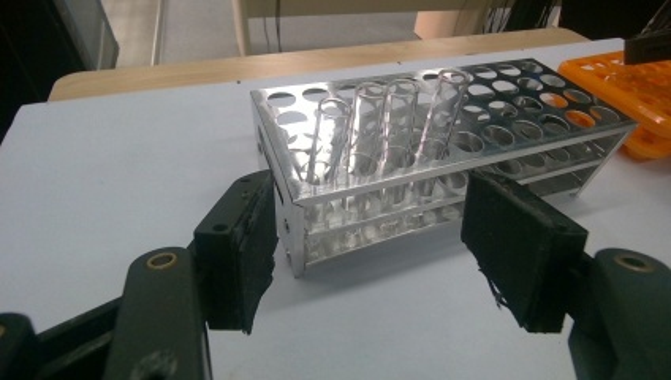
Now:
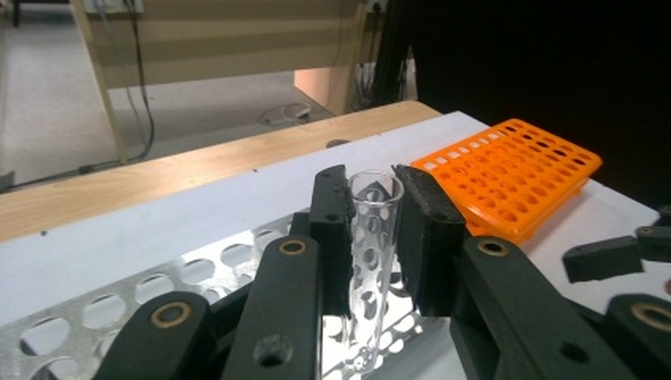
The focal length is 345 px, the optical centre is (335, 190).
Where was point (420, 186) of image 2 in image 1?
on the gripper
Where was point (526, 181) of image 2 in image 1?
out of view
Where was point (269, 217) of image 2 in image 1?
hidden
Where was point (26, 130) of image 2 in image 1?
[180, 54]
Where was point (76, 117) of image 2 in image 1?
[217, 47]
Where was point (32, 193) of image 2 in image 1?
[223, 62]
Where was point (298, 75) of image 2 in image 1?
[420, 20]
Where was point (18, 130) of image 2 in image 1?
[174, 54]
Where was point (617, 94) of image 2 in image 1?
out of view
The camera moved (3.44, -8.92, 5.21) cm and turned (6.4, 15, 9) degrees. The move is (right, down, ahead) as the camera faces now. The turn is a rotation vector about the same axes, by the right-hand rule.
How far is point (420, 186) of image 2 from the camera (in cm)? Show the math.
In image 1: it moves with the camera, so can't triangulate
Depth by eye ≈ 9.8 cm
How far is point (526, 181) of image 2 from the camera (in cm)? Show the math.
In image 1: out of view, so can't triangulate
Depth by eye ≈ 36.0 cm
